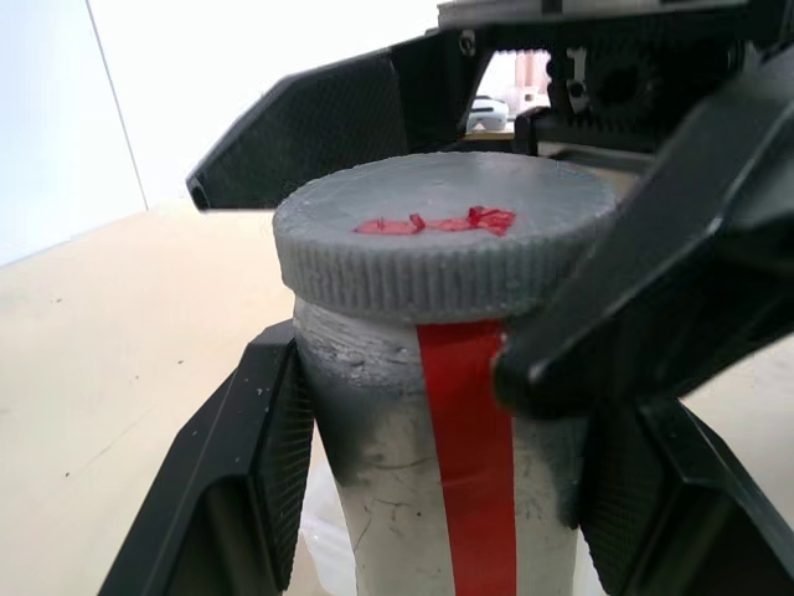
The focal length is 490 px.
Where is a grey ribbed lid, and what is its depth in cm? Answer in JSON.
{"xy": [434, 276], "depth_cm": 5.5}
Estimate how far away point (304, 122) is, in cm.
9.2
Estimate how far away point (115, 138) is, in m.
0.674
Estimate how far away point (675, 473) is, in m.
0.059
